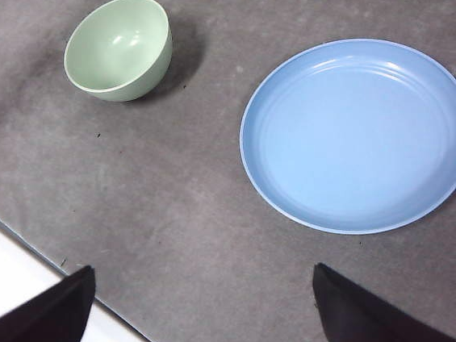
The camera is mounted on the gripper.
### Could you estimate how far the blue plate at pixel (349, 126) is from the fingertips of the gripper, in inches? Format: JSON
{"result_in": 11.5}

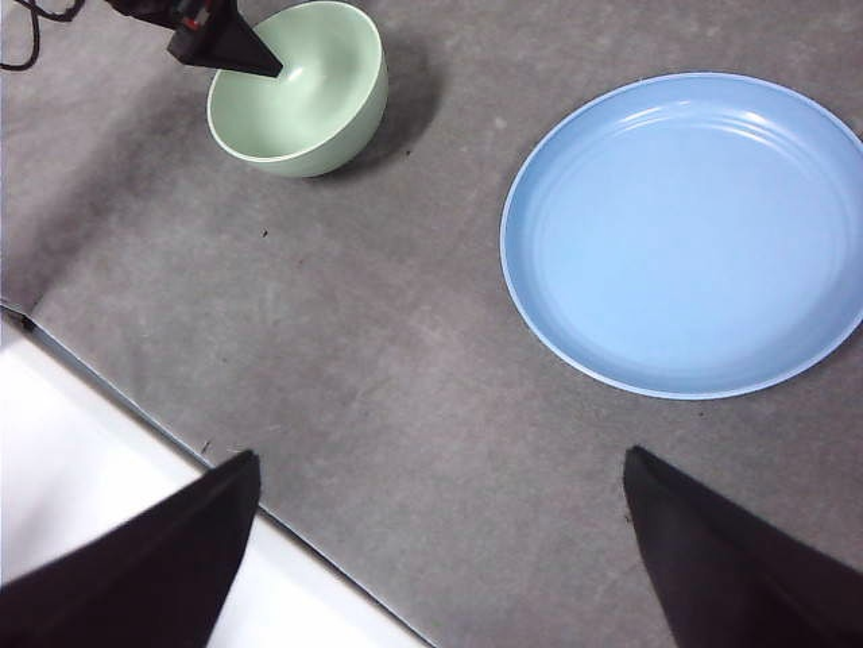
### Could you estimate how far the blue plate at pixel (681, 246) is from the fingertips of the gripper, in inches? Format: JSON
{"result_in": 11.0}

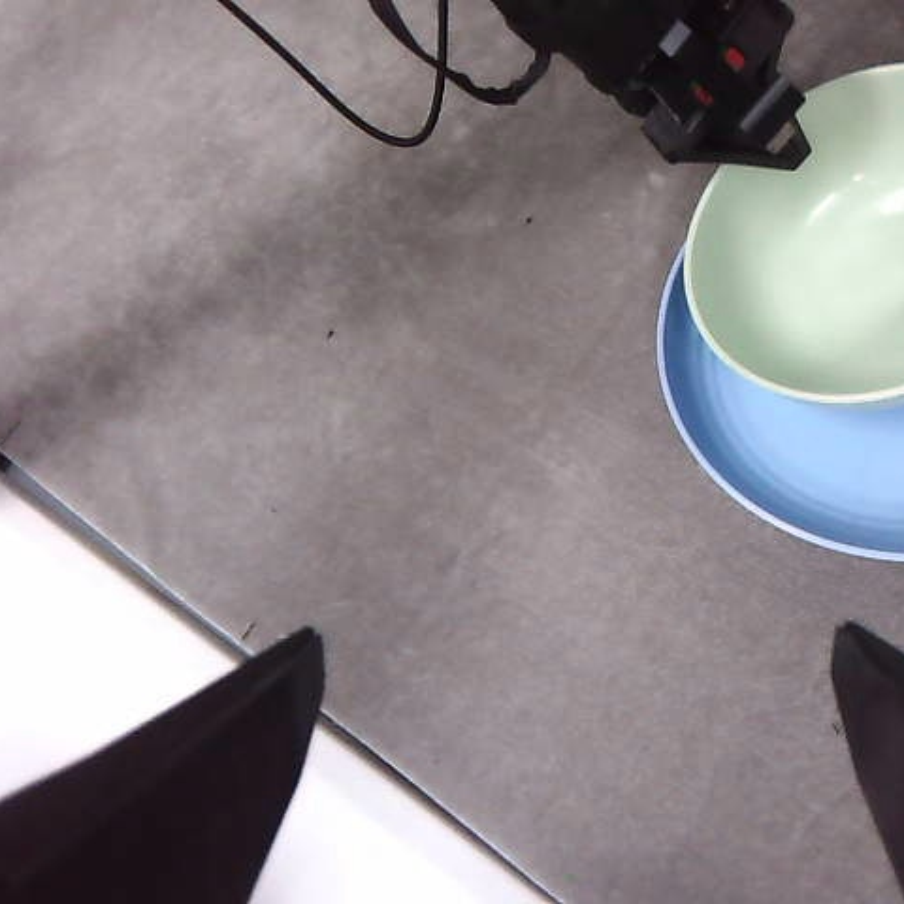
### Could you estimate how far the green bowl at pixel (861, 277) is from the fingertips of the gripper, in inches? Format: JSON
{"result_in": 11.2}

